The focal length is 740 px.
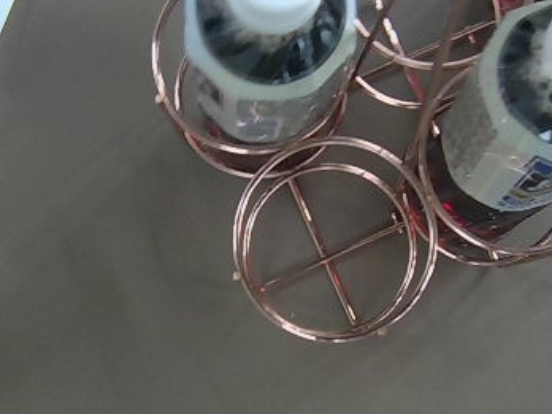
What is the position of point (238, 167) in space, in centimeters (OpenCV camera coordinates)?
(-2.0, -2.1, 40.7)

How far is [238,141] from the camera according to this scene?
1.066 ft

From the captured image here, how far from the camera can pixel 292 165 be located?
429 millimetres

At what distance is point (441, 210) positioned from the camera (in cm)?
32.1

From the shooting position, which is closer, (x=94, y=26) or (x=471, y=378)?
(x=471, y=378)

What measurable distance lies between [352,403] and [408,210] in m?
0.119

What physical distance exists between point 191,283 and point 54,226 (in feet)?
0.283

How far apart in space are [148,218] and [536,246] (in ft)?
0.728

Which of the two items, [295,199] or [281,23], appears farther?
[295,199]

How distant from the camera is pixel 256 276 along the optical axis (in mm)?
424

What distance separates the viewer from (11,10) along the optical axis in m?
0.456

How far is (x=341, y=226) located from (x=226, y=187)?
7.1cm

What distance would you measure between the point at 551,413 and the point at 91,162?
0.301m

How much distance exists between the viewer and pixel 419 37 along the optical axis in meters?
0.443

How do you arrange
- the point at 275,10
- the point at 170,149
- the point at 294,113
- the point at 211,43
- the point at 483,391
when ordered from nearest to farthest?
the point at 275,10 → the point at 211,43 → the point at 294,113 → the point at 483,391 → the point at 170,149

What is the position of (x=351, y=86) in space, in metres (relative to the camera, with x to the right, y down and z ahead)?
(0.044, -0.069, 0.431)

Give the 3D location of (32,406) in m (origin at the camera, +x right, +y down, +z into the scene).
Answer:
(-0.139, 0.114, 0.418)

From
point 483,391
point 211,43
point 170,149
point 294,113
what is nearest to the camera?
point 211,43

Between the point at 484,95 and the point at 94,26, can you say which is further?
the point at 94,26

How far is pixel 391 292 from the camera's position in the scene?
0.420 metres

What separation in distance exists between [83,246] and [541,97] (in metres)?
0.281

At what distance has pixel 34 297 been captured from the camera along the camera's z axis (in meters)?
0.428

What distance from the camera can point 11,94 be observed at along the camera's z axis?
448 millimetres
